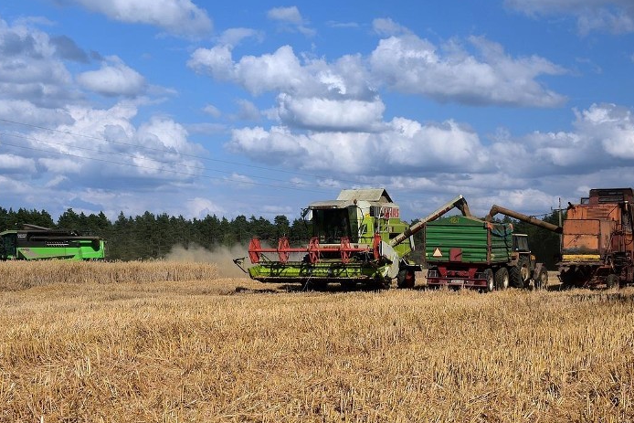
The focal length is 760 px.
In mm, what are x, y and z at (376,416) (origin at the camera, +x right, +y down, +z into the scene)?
(477, 1632, 6001)

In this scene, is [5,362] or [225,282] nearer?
[5,362]

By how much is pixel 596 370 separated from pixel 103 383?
5.01 metres

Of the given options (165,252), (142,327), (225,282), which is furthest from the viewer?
(165,252)

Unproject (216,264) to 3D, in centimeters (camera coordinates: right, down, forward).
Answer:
(-478, 251, 3591)

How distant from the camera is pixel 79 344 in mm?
9452

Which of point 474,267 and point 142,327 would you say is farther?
point 474,267

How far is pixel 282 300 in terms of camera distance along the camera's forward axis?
17.9m

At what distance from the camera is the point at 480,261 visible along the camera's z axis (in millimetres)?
20554

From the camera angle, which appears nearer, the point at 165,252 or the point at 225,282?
the point at 225,282

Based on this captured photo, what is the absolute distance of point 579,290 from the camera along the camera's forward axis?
20.7 m

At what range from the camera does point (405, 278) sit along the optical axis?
2329 centimetres

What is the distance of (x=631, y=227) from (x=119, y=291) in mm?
15836

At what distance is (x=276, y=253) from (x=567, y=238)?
851 centimetres

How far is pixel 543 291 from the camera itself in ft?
64.6

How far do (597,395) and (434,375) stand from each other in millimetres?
1603

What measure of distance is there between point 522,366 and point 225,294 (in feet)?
50.1

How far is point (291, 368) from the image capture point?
27.0 ft

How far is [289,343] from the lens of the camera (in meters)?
9.75

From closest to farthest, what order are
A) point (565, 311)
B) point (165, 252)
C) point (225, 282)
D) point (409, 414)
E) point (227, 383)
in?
1. point (409, 414)
2. point (227, 383)
3. point (565, 311)
4. point (225, 282)
5. point (165, 252)

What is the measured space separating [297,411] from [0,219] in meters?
63.4

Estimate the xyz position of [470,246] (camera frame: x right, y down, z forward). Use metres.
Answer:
(4.22, 0.96, 20.74)

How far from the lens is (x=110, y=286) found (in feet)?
90.8
